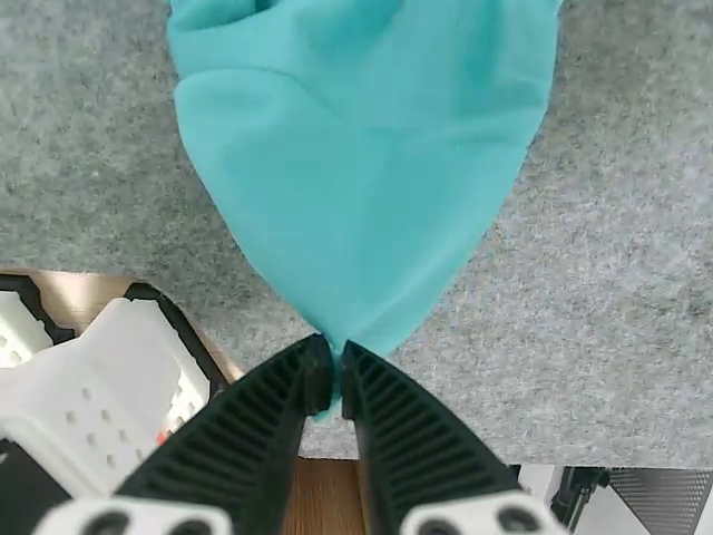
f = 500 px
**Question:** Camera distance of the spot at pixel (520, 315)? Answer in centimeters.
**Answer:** 24.3 cm

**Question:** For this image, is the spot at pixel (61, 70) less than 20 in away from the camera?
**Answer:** Yep

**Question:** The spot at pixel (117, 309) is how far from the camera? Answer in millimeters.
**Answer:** 196 mm

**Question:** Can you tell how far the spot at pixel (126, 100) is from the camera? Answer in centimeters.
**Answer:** 18.7 cm

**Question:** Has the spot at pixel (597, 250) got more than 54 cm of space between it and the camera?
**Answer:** Nope

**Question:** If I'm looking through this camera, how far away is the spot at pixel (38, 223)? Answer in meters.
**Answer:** 0.199 m

